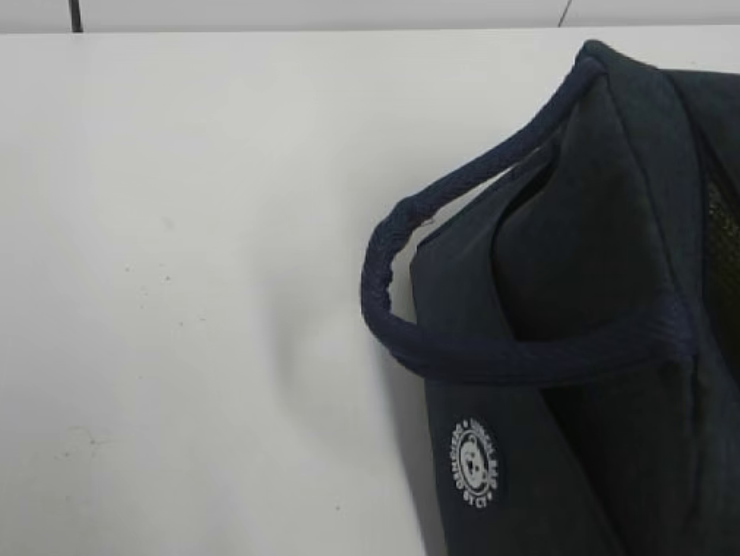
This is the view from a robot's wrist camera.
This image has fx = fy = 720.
- lens-to-surface at [383, 401] distance: 35.1 cm
- closer to camera (the surface at [129, 212] vs the surface at [163, 502]): the surface at [163, 502]
- the surface at [16, 454] distance from viewpoint: 31.5 cm
- range to the surface at [414, 495]: 33.2 cm
- estimated depth of the surface at [345, 444]: 33.9 cm
- straight-line distance the surface at [111, 207] to the surface at [16, 454]: 12.9 cm
